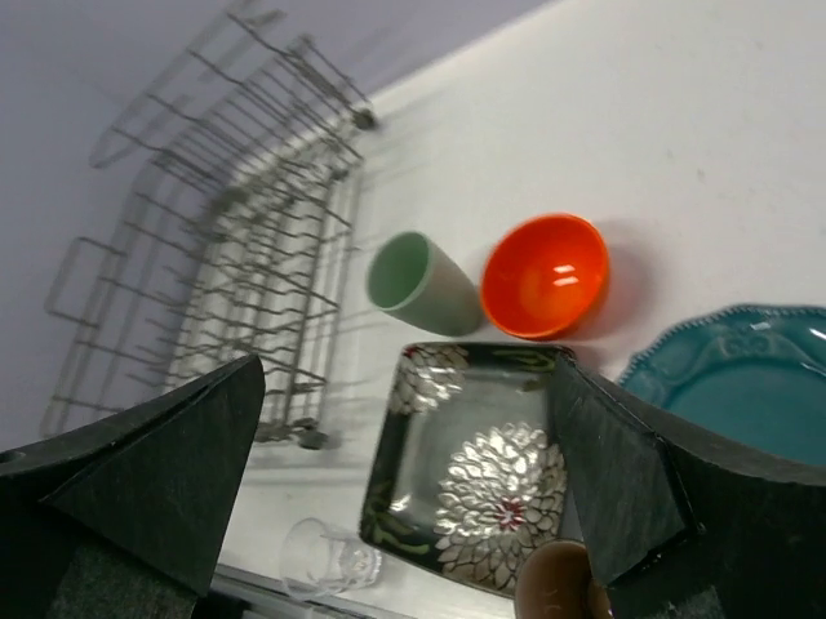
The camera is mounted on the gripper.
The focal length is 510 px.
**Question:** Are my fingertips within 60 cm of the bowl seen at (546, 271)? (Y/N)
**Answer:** Y

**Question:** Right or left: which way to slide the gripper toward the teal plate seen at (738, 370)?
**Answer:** Hmm, right.

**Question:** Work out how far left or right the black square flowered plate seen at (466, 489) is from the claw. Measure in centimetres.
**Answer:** Estimate: 4.2 cm right.

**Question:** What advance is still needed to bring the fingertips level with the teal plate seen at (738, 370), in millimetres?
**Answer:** It's 106 mm.

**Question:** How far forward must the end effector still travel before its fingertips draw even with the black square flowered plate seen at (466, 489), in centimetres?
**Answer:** The black square flowered plate seen at (466, 489): 7.6 cm.

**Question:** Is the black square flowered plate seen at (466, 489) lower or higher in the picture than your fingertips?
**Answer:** The black square flowered plate seen at (466, 489) is lower in the picture.

